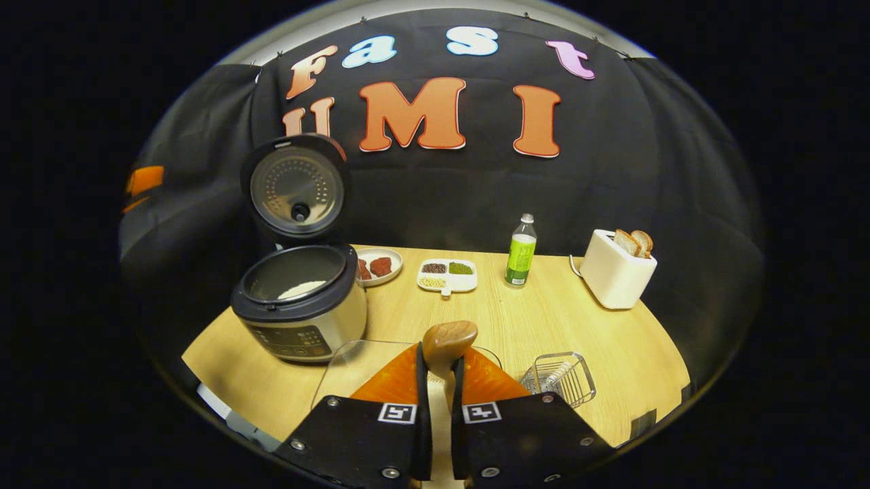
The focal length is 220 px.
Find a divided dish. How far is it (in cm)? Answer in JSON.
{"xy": [447, 275], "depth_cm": 59.4}
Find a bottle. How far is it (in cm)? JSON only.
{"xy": [521, 259], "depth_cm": 50.3}
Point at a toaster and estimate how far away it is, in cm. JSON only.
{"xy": [617, 275], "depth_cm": 36.8}
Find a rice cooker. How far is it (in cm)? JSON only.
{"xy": [299, 305], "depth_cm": 24.8}
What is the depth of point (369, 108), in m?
0.605
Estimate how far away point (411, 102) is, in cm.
58.8
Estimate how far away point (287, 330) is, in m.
0.232
